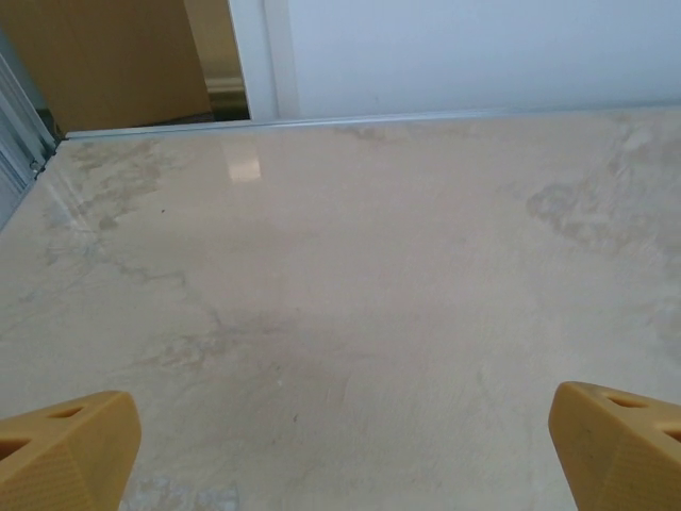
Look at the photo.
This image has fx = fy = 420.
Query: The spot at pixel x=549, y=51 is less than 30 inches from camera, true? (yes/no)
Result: Yes
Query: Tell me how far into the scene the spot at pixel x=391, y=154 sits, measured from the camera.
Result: 16.1 inches
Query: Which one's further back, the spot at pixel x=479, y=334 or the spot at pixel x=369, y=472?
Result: The spot at pixel x=479, y=334
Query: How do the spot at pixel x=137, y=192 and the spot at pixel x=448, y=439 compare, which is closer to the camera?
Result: The spot at pixel x=448, y=439
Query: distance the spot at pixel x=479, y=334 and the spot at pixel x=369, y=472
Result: 4.4 inches
